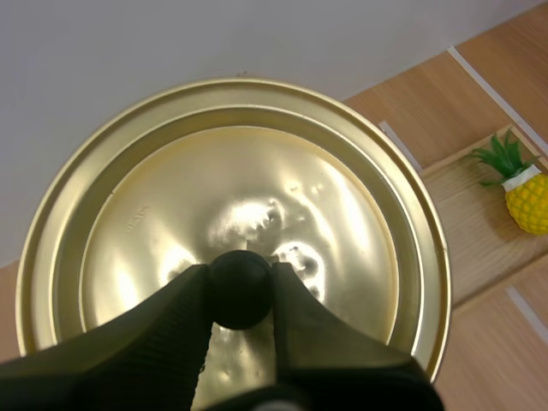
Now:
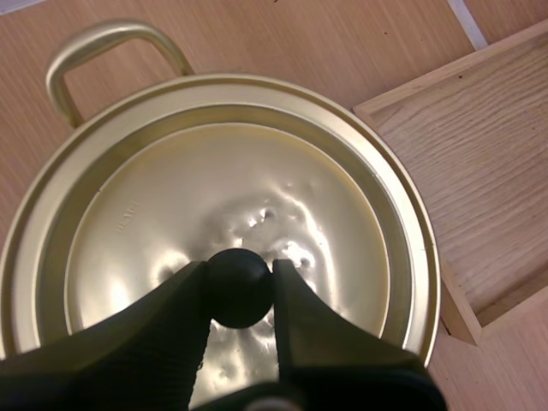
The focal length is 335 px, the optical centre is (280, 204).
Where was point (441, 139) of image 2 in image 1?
hidden
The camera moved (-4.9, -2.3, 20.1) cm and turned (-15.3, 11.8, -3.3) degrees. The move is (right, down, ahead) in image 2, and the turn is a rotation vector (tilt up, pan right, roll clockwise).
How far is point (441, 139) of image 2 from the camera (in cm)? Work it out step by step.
Same point in image 1: hidden, so can't triangulate
Estimated depth ≈ 22.7 cm
